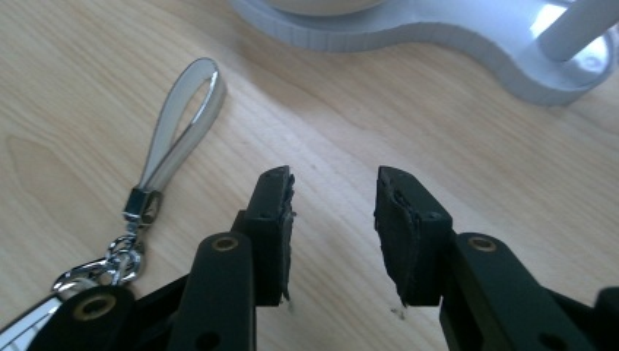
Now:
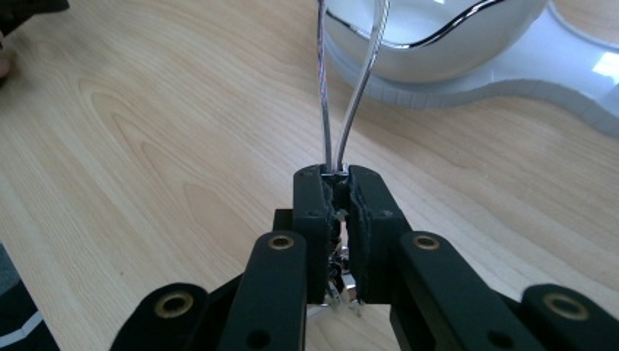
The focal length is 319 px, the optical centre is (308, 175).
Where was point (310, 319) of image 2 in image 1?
hidden
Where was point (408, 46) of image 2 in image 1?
out of view
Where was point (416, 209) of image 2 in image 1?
[303, 178]
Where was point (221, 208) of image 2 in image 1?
[59, 171]
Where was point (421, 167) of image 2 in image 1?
[314, 126]
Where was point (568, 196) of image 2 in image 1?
[469, 166]
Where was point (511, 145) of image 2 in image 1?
[418, 104]
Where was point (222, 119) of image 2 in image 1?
[66, 49]
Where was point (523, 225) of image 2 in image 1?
hidden
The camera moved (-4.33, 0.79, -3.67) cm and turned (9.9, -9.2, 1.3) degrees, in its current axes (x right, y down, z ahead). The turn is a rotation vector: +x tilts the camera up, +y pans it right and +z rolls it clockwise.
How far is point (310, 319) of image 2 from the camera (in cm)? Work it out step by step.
Match in image 1: hidden, so can't triangulate
Depth by eye ~ 18.2 cm
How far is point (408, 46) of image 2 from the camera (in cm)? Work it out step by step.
Match in image 1: out of view, so can't triangulate
Depth by eye ~ 16.0 cm
